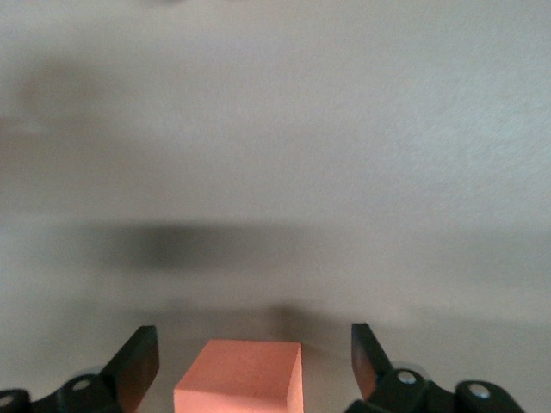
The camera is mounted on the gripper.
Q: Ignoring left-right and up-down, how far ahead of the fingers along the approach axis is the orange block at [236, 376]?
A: It's 0.3 in.
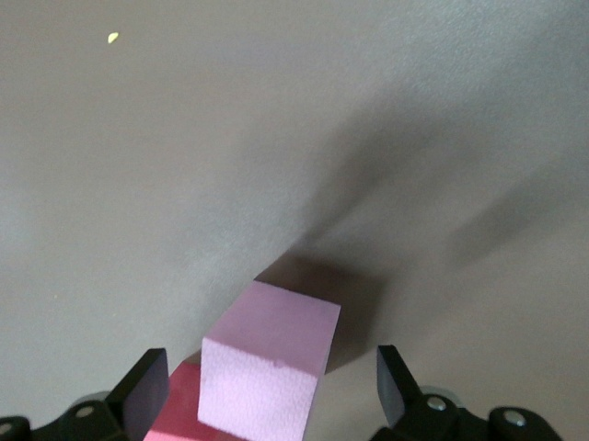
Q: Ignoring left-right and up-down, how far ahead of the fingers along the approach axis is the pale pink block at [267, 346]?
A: It's 0.5 in.
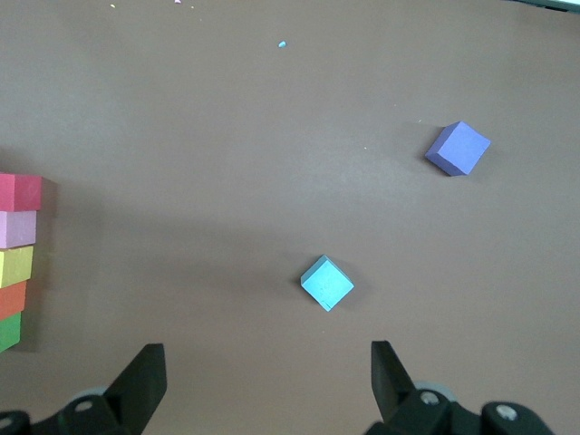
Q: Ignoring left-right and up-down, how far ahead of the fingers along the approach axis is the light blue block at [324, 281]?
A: It's 15.2 in.
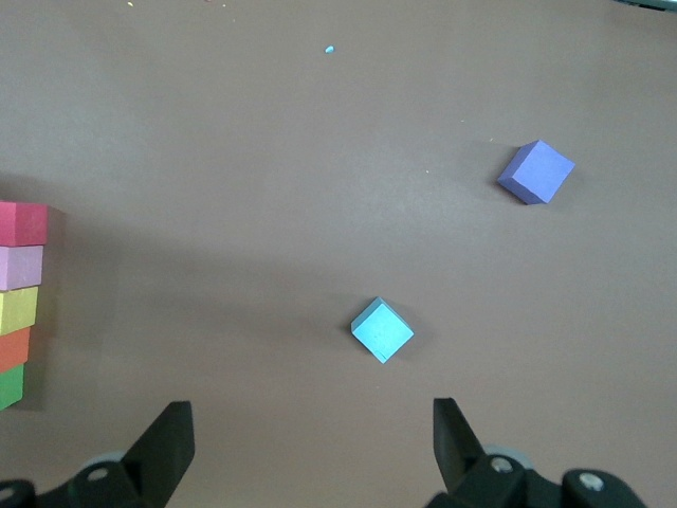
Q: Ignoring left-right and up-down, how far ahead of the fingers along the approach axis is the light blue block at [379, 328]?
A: It's 15.1 in.
